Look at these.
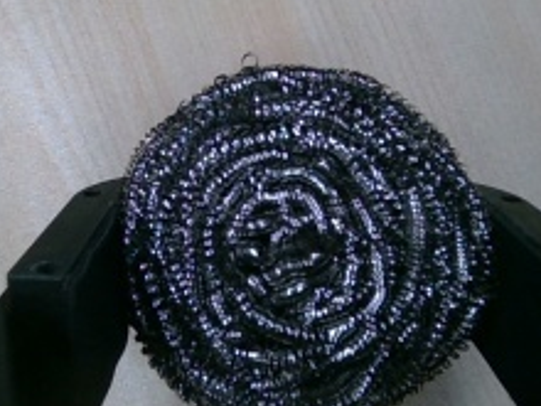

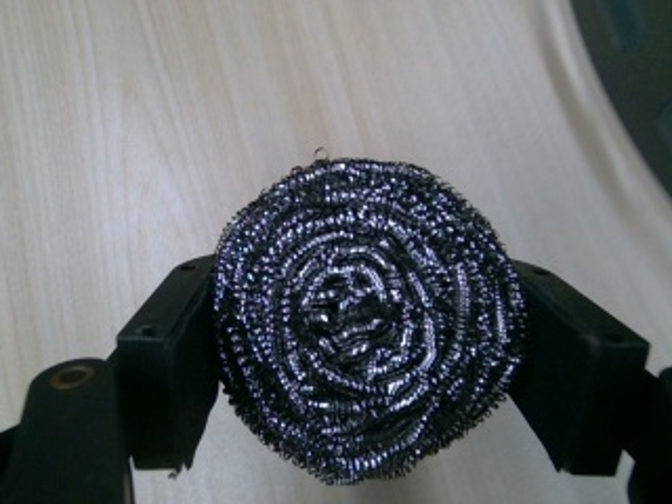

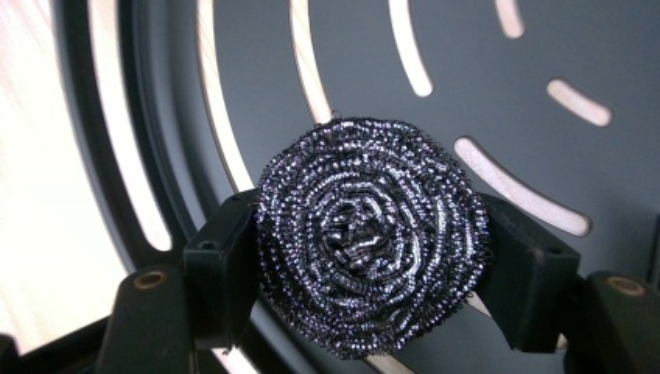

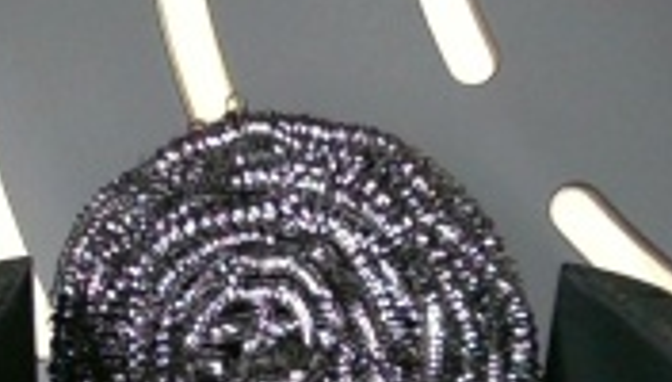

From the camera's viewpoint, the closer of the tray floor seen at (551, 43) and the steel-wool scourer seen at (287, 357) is the steel-wool scourer.
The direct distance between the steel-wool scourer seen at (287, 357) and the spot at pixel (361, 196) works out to 1.6 centimeters.
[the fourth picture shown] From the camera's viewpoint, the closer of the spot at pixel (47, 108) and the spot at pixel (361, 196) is the spot at pixel (361, 196).
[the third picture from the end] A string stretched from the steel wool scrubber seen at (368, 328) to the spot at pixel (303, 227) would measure 2.0 centimeters.
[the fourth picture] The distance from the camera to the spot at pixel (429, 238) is 7.9 centimeters.
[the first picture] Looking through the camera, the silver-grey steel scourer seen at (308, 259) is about 7.6 centimeters away.
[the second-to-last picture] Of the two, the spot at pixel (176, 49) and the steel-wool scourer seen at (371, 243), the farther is the spot at pixel (176, 49).
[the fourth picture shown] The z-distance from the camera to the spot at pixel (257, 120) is 8.1 centimeters.
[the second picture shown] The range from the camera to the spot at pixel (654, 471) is 6.5 centimeters.
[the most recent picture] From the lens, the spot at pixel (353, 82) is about 13.6 centimeters away.
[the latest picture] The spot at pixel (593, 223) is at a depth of 13.4 centimeters.
